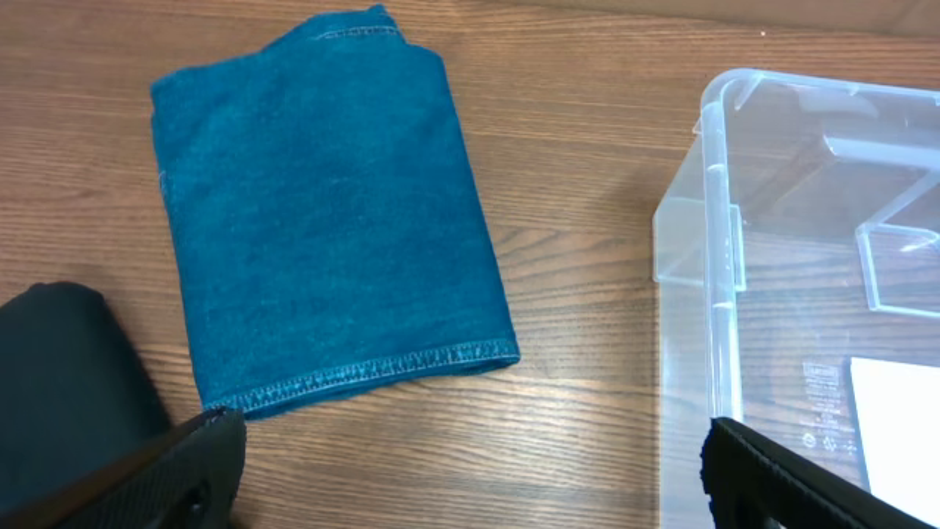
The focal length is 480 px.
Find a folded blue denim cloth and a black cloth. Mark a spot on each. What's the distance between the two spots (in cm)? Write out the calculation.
Folded blue denim cloth: at (331, 221), depth ≈ 33.4 cm
Black cloth: at (60, 390), depth ≈ 30.7 cm
Offset in the image plane ≈ 20.3 cm
Depth offset = 33.4 - 30.7 = 2.7 cm
Total distance = √(offset in the image plane² + depth offset²) = √(20.3² + 2.7²) = 20.5 cm
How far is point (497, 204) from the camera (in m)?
0.407
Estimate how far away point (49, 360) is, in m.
0.314
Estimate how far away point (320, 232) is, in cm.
33.1
